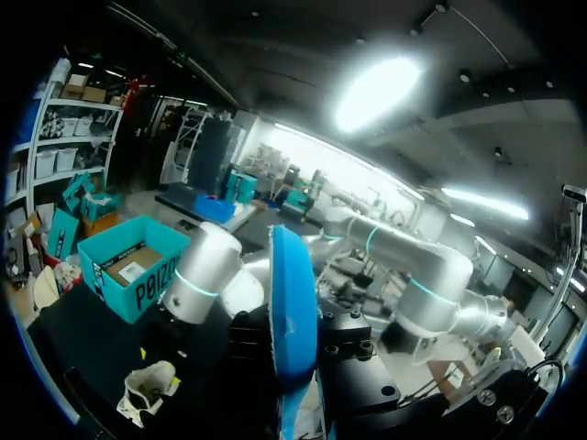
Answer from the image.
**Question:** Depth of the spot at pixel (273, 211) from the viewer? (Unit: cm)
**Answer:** 243.7 cm

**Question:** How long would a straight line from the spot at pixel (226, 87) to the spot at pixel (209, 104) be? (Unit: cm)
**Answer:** 94.3 cm

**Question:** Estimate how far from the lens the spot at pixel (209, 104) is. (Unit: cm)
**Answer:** 441.2 cm

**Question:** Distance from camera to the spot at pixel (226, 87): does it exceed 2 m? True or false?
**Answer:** true

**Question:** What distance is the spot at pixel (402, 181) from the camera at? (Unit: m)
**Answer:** 5.444 m

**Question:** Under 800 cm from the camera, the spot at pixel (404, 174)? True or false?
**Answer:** true

